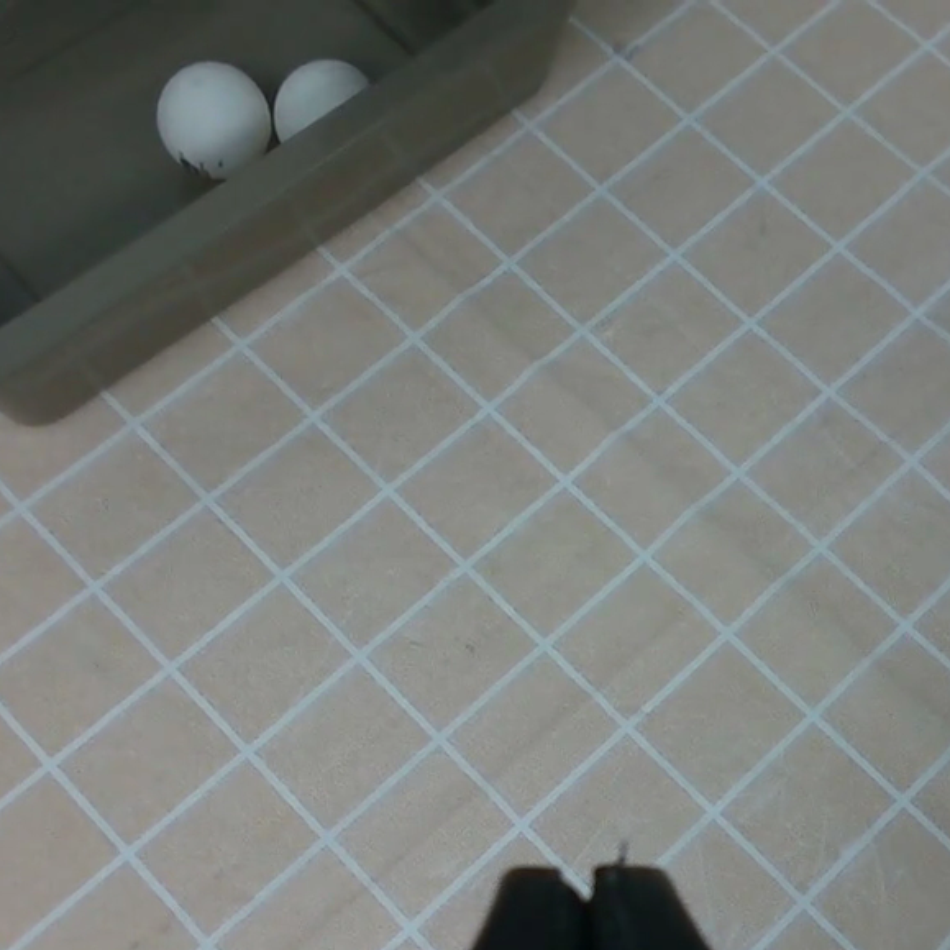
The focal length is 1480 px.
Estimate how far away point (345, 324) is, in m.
0.536
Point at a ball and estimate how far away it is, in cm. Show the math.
Position in the image: (212, 104)
Endpoints: (166, 149), (257, 88)
Size in pixels = sqrt((257 - 166)^2 + (149 - 88)^2) = 110 px
Physical size: about 3.9 cm
Depth = focal length * physical size / size in pixels = 1480 * 3.9 / 110 = 52.5 cm
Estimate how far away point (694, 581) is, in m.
0.504
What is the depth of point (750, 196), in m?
0.563
